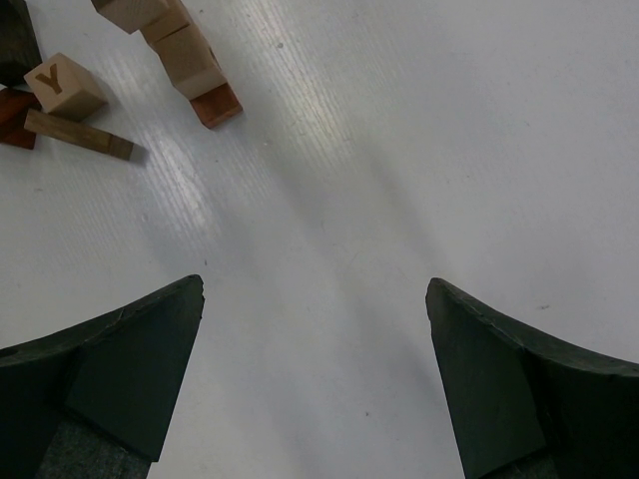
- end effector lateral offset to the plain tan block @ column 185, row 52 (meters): left 0.084
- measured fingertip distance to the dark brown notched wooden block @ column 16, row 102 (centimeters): 27.6
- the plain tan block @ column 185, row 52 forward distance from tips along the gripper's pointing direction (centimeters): 16.1
